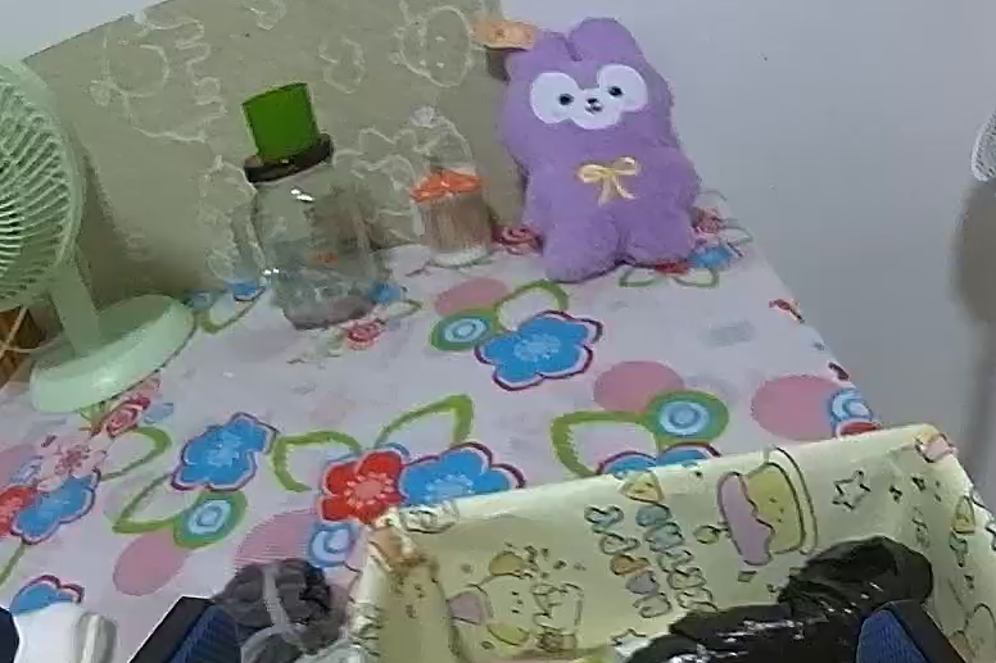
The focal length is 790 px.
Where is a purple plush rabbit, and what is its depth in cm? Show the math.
Position in the image: (585, 108)
Edge pixels: (522, 167), (673, 130)
Size in pixels = √((673 − 522)² + (167 − 130)²) = 155 px
True size ≈ 12.2 cm
Depth = focal length × true size / size in pixels = 790 × 12.2 / 155 = 62.2 cm
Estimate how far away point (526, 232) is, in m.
0.694
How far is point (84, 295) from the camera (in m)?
0.605
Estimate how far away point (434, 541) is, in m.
0.260
